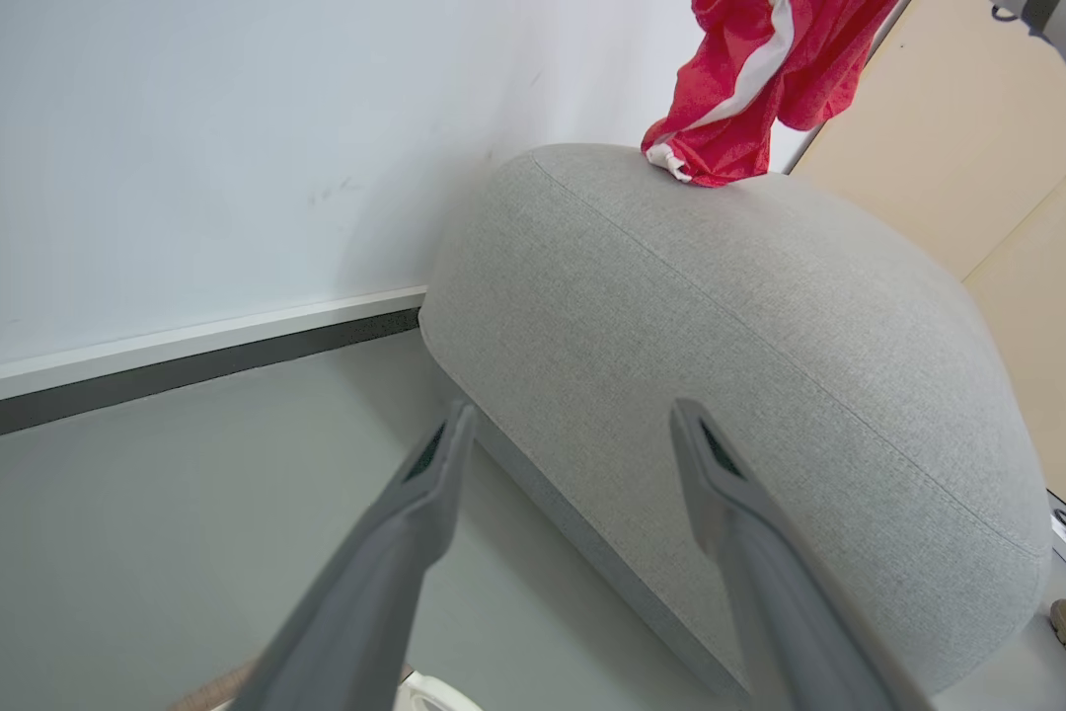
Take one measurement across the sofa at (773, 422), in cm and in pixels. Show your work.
True size ≈ 51.4 cm
Edges: (524, 154), (991, 656)
Size in pixels = √((991 − 524)² + (656 − 154)²) = 686 px
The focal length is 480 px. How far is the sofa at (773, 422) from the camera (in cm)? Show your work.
Distance from the camera = focal length × true size / size in pixels = 480 × 51.4 / 686 = 36.0 cm
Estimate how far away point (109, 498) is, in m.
0.378
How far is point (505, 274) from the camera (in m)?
0.418
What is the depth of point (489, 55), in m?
0.481
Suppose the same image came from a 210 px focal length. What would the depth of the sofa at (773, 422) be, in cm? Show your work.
Distance from the camera = focal length × true size / size in pixels = 210 × 51.4 / 686 = 15.7 cm
